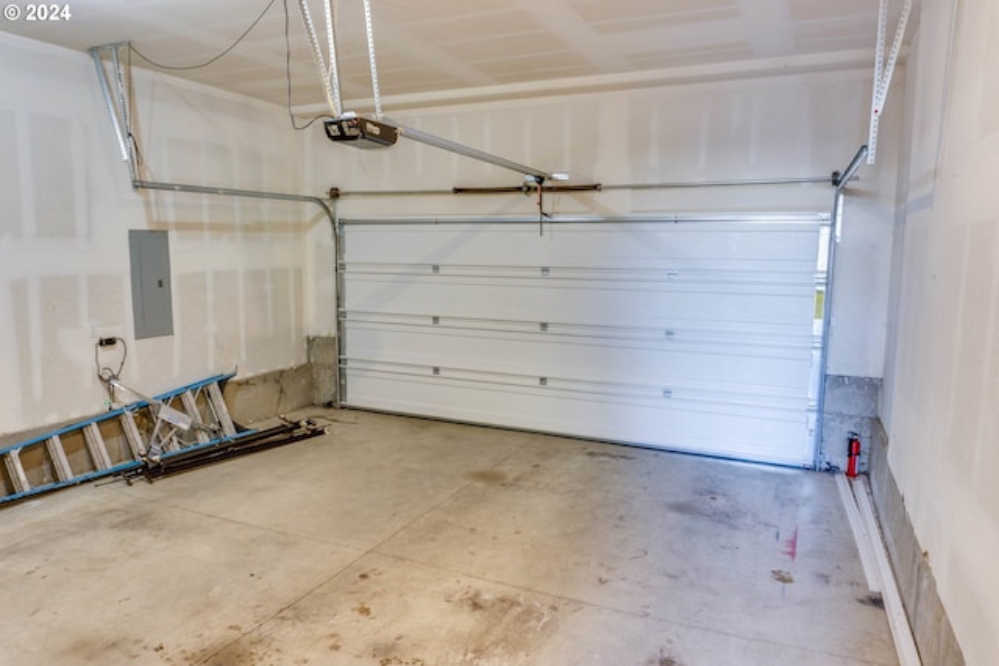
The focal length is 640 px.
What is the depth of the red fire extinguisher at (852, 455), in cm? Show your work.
Edge pixels: (854, 432), (851, 478)
Physical size ≈ 32.5 cm
Size in pixels = √((854 - 851)² + (478 - 432)²) = 46 px
Depth = focal length · physical size / size in pixels = 640 · 32.5 / 46 = 452.2 cm
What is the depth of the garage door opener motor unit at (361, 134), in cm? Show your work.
Edge pixels: (323, 123), (397, 141)
Physical size ≈ 33.4 cm
Size in pixels = √((397 - 323)² + (141 - 123)²) = 76 px
Depth = focal length · physical size / size in pixels = 640 · 33.4 / 76 = 281.3 cm
